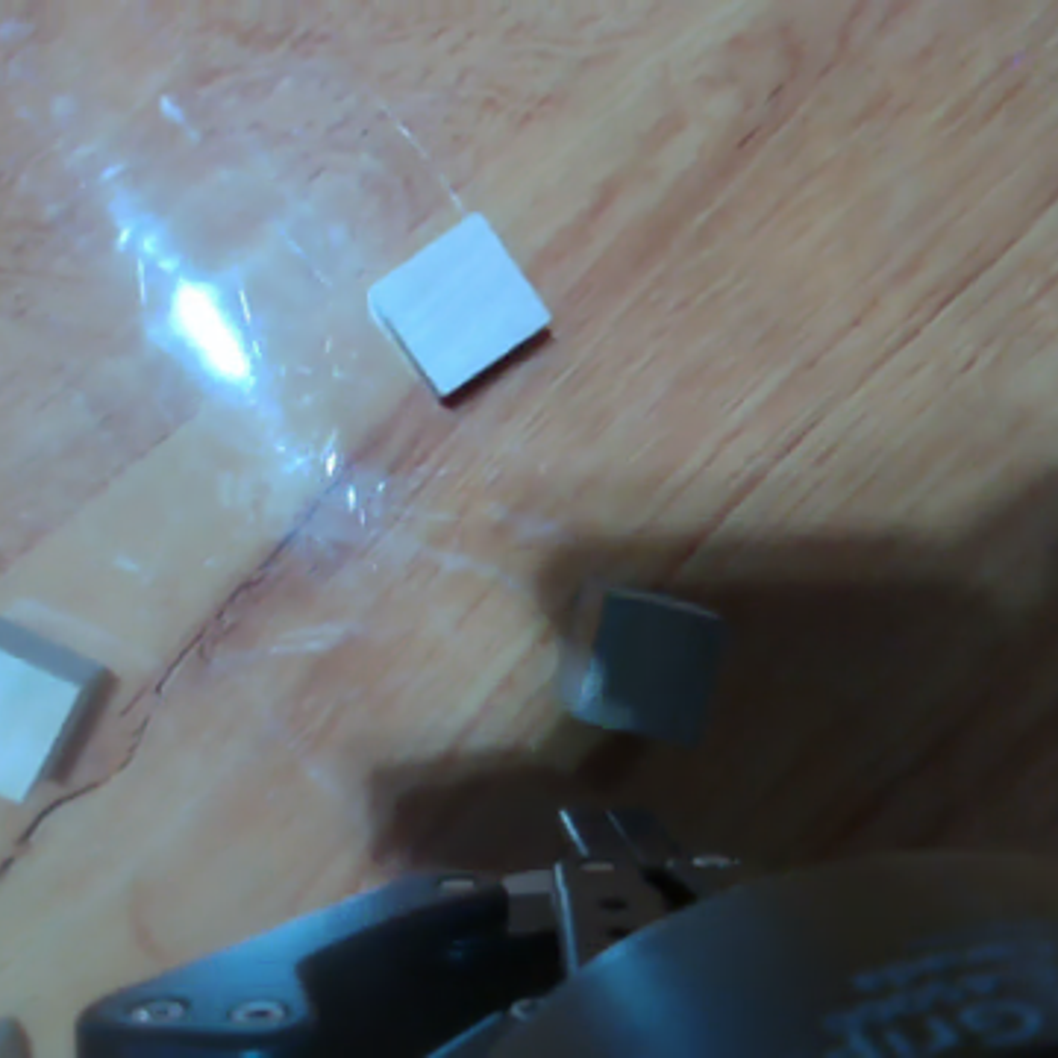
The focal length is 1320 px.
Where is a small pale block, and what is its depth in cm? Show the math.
Position in the image: (456, 304)
Edges: (403, 346), (516, 265)
Size in the image = √((516 - 403)² + (346 - 265)²) = 139 px
True size ≈ 3.0 cm
Depth = focal length · true size / size in the image = 1320 · 3.0 / 139 = 28.5 cm
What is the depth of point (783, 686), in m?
0.33
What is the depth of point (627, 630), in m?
0.30
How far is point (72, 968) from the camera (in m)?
0.33
